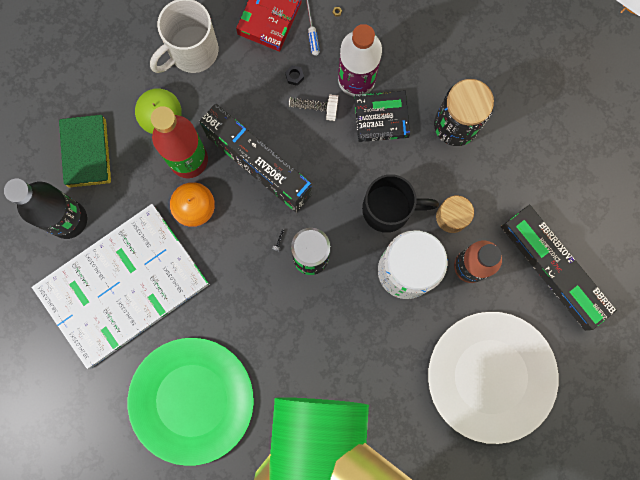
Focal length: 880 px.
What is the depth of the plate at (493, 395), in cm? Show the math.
Real size ~ 18.9 cm
Opposite edges: (493, 312), (493, 443)
Size in pixels = 443 - 312 = 131 px
Depth = focal length * real size / size in pixels = 880 * 18.9 / 131 = 127.0 cm
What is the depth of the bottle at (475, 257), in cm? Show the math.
Real size ~ 4.8 cm
Opposite edges: (470, 246), (485, 277)
Size in pixels = sqrt((485 - 470)**2 + (277 - 246)**2) = 34 px
Depth = focal length * real size / size in pixels = 880 * 4.8 / 34 = 124.2 cm
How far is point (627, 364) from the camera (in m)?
1.299
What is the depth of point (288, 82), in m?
1.346
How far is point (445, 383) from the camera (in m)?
1.282
